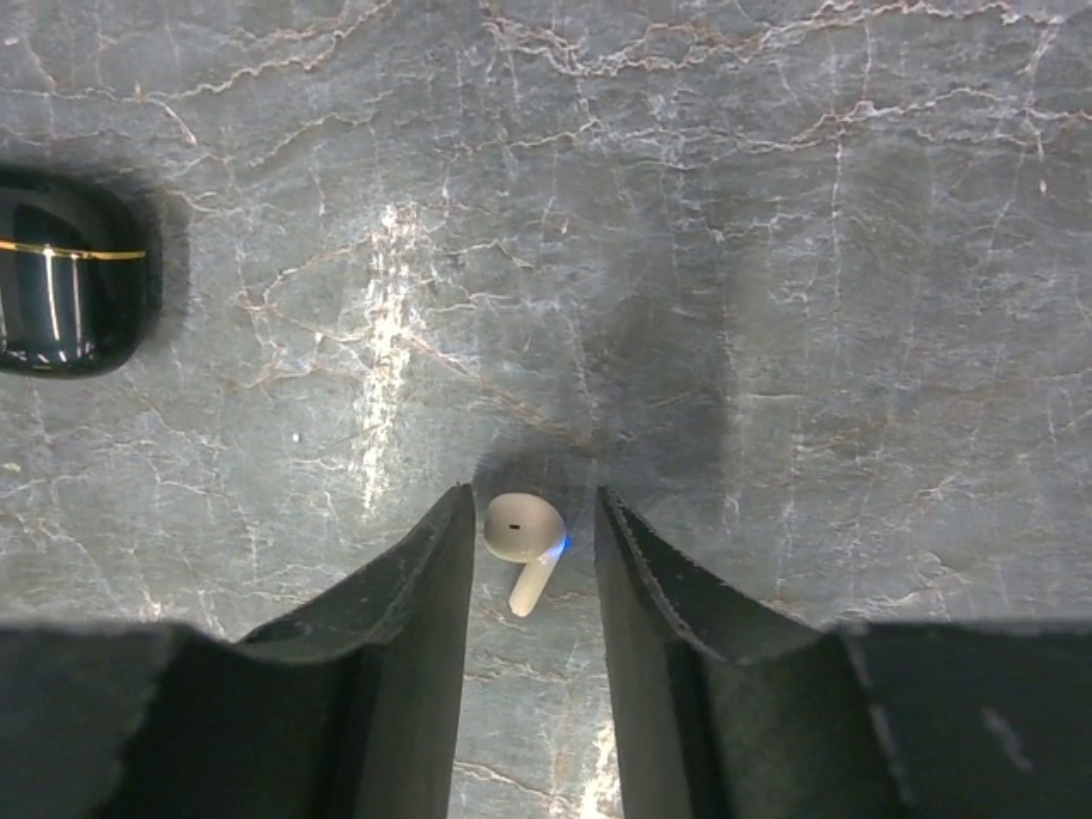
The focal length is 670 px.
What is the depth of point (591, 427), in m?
0.15
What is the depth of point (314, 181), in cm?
14.2
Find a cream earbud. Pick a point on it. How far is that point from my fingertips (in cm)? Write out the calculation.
Where the fingertips would meet: at (534, 504), depth ≈ 14.9 cm
Cream earbud: at (524, 528), depth ≈ 14.9 cm
Forward = object depth - fingertip depth = 14.9 - 14.9 = 0.0 cm
Right of the fingertips ≈ -0.2 cm
Down from the fingertips ≈ 0.5 cm
Distance = sqrt(forward^2 + right^2 + down^2) = sqrt(0.0^2 + (-0.2)^2 + 0.5^2) = 0.5 cm
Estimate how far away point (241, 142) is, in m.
0.14
